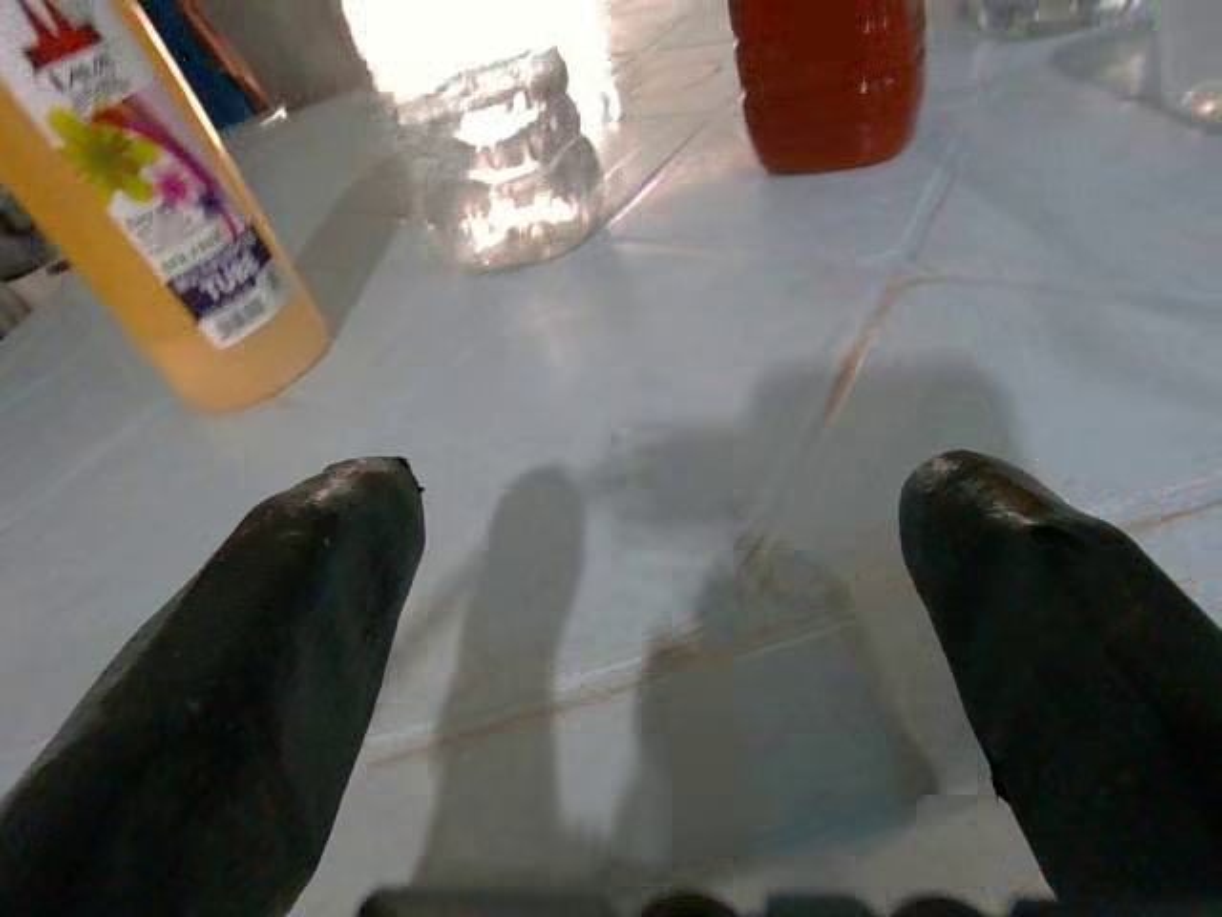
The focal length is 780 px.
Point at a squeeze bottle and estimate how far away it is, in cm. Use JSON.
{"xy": [163, 209], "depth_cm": 20.4}
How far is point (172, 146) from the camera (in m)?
0.202
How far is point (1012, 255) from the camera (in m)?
0.189
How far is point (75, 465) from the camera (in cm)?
24.9
